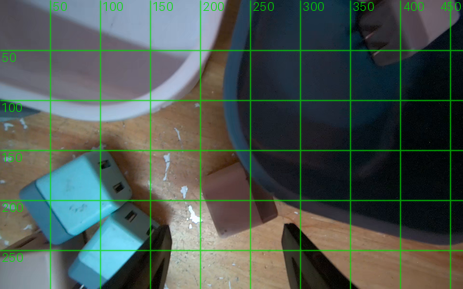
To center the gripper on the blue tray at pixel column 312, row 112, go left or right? Going by the photo, right.
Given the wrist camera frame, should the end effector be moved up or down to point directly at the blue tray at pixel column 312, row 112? Needs to go up.
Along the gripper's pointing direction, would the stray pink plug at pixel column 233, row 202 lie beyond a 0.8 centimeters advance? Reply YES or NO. YES
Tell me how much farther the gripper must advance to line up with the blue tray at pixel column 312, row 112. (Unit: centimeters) Around 6.9 centimeters forward.
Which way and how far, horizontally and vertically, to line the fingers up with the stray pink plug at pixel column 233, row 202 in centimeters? It needs 0.4 centimeters to the right and 0.3 centimeters up.
